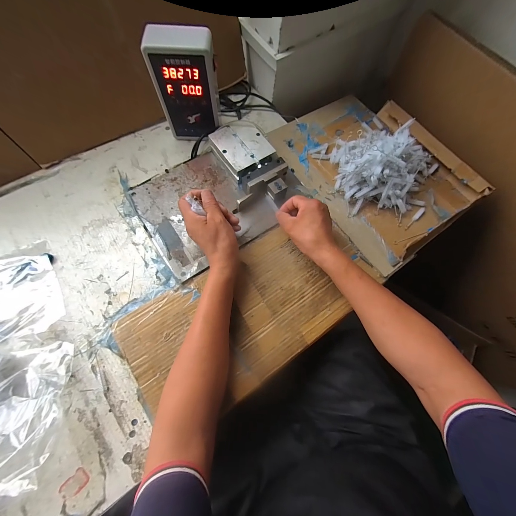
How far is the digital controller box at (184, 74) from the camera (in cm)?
43.6
